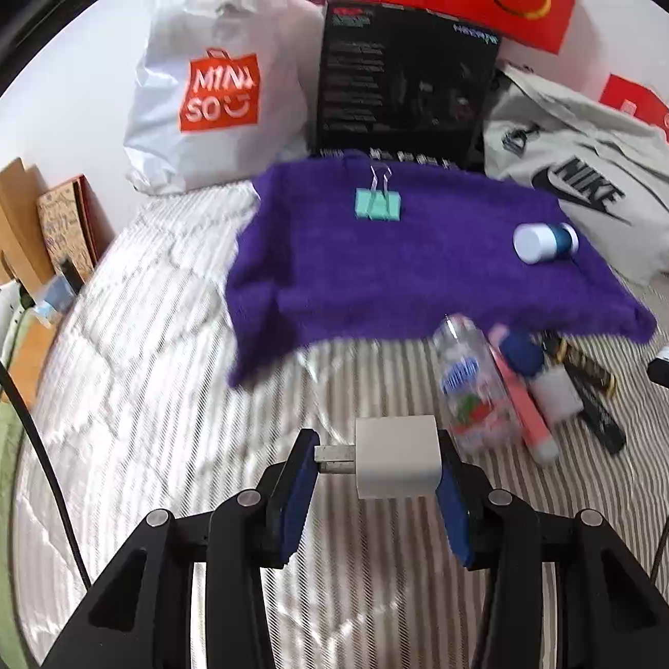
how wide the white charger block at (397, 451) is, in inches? 1.1 in
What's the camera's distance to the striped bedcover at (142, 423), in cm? 15.6 cm
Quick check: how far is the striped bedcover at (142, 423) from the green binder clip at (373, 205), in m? 0.263 m
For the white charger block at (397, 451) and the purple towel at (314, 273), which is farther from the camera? The purple towel
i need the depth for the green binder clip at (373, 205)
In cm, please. 27.5 cm
